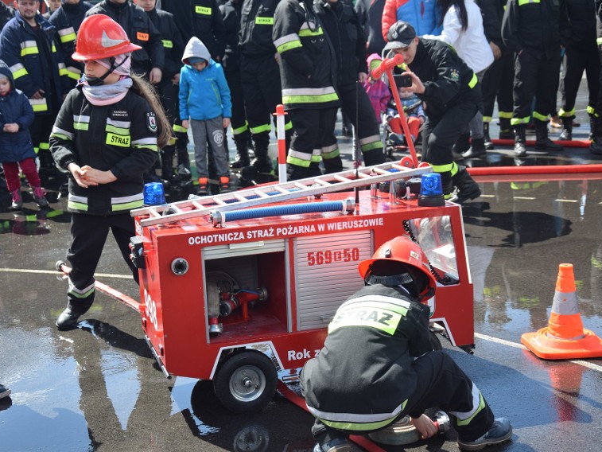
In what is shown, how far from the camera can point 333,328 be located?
3773 millimetres

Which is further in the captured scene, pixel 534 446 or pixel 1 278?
pixel 1 278

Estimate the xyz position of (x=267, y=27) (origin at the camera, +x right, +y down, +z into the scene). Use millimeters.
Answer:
(-441, -2620, 10166)

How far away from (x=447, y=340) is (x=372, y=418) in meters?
1.90

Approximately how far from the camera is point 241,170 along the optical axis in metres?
11.0

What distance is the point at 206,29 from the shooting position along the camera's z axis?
10862mm

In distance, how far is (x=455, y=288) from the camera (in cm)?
477

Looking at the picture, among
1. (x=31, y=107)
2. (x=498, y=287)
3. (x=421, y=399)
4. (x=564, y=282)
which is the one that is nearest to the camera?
(x=421, y=399)

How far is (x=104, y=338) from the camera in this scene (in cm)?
567

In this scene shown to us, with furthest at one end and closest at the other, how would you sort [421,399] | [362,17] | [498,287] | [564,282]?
[362,17] → [498,287] → [564,282] → [421,399]

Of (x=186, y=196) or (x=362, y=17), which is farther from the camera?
(x=362, y=17)

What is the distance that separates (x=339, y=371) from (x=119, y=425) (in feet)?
4.99

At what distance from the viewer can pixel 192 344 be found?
4.39 meters

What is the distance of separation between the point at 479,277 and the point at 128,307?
117 inches

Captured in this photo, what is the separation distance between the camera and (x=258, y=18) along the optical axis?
10132 millimetres

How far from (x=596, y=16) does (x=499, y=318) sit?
21.2ft

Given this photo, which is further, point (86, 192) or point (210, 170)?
point (210, 170)

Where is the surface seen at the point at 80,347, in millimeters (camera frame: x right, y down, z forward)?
(-1585, 873, 5517)

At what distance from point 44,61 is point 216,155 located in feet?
8.78

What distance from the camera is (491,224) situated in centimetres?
811

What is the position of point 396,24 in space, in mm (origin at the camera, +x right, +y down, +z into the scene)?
(945, -1997, 7650)

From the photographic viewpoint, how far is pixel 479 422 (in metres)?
3.91

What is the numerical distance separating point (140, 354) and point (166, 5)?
6.82m
